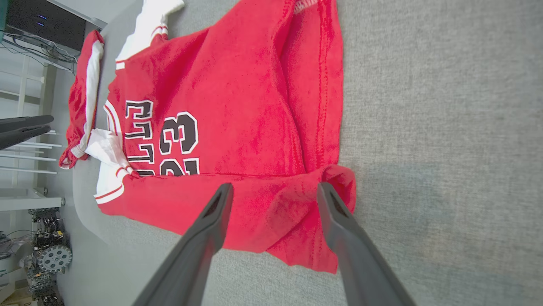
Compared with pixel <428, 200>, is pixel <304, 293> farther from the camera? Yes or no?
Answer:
yes
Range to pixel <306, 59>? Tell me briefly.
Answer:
Pixel <306, 59> sits about 0.157 m away.
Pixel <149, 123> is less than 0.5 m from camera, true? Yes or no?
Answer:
yes
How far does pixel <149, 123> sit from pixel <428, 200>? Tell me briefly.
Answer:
Looks like 0.275 m.
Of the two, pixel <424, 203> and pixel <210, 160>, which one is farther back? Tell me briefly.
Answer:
Pixel <210, 160> is further away.
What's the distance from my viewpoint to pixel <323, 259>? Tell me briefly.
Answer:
I'd estimate 0.142 m.
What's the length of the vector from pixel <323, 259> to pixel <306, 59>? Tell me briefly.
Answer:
0.145 m or so.
